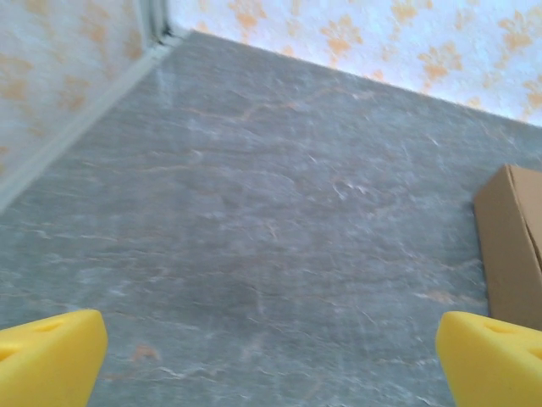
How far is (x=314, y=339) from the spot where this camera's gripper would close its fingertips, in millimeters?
172

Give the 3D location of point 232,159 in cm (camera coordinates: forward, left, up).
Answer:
(35.1, 3.6, 4.7)

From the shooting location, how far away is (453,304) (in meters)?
0.28

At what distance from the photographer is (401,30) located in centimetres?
44.4

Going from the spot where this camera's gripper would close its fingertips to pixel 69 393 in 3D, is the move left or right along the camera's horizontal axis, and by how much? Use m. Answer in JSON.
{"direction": "left", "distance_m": 0.048}

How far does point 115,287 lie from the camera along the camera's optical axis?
256mm

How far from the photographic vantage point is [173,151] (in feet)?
1.15

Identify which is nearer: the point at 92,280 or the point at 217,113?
the point at 92,280

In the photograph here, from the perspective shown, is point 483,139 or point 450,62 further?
point 450,62

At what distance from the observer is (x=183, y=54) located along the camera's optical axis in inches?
18.27

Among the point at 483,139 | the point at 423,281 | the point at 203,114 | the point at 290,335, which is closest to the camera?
the point at 290,335

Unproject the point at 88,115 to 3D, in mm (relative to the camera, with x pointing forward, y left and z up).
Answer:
(369, 199, 99)

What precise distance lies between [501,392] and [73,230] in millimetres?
301

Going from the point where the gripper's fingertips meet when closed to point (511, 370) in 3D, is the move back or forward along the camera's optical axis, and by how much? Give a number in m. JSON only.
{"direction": "back", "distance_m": 0.027}

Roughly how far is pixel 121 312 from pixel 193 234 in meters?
0.08

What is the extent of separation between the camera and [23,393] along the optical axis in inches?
2.56

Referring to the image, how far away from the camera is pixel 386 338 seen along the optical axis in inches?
9.99

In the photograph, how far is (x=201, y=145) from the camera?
0.36 metres

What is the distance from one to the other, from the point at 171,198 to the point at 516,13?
453mm

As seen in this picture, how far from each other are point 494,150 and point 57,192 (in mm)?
488

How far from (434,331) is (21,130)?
1.504 feet

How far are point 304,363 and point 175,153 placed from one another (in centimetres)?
23.5

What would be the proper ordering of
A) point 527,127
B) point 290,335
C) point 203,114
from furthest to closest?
point 527,127 > point 203,114 > point 290,335

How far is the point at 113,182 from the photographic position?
1.036 ft

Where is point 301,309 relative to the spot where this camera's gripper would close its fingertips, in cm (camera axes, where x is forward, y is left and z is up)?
(16.8, -2.6, -4.7)

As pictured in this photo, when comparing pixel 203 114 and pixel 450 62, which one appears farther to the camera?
pixel 450 62

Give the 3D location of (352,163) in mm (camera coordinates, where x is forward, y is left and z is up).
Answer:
(367, -95, 45)
